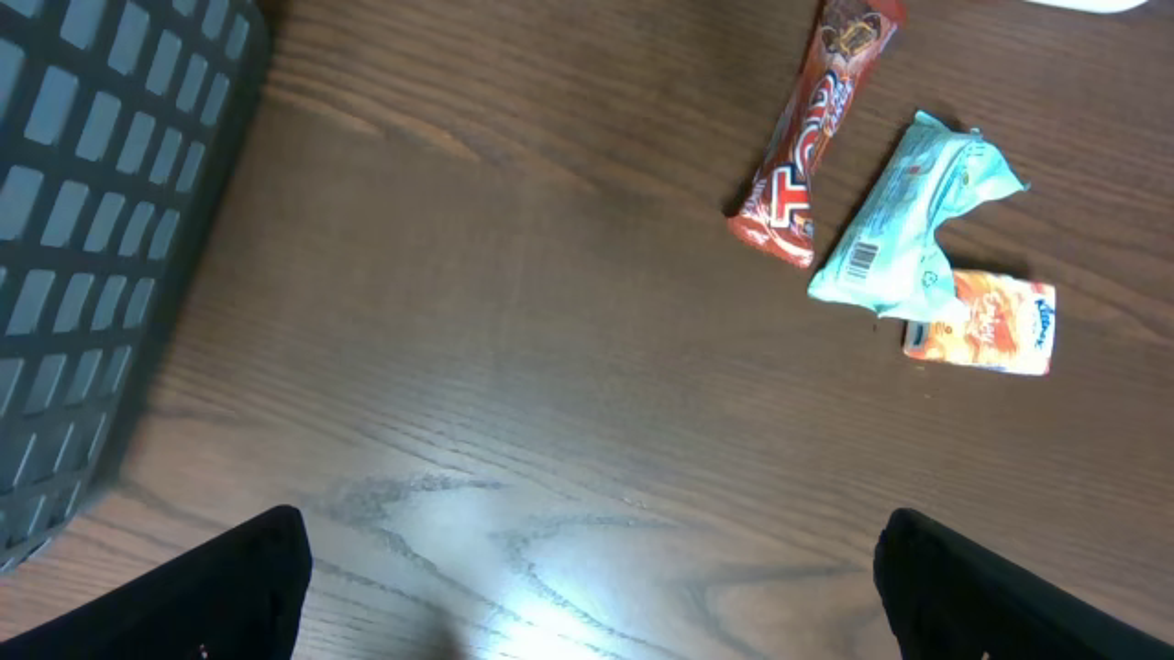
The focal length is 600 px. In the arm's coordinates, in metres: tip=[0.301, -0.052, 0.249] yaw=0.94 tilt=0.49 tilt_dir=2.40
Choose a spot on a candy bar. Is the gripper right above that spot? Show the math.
Candy bar: at (819, 127)
Going straight down, the gripper lands at: (562, 399)
Gap right in the picture ≈ 0.142 m
Gap up in the picture ≈ 0.158 m
Picture right, in the arm's axes = (cos(yaw), sin(yaw)) = (cos(0.94), sin(0.94)) = (0.590, 0.808)
Picture up, in the arm's axes = (-sin(yaw), cos(yaw)) = (-0.808, 0.590)
Move = gap right × picture right + gap up × picture up = 0.142 × (0.590, 0.808) + 0.158 × (-0.808, 0.590) = (-0.044, 0.208) m
Target = tip + move = (0.301, -0.052) + (-0.044, 0.208) = (0.257, 0.156) m
Length of the move = √((-0.044)² + 0.208²) = 0.213 m
Lined up (within 0.02 m)? 0.213 ≥ 0.02, so no
